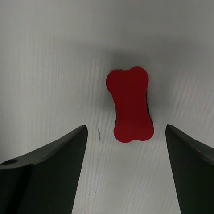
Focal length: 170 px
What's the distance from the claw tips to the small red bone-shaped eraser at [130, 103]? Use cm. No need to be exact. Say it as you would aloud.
Three centimetres
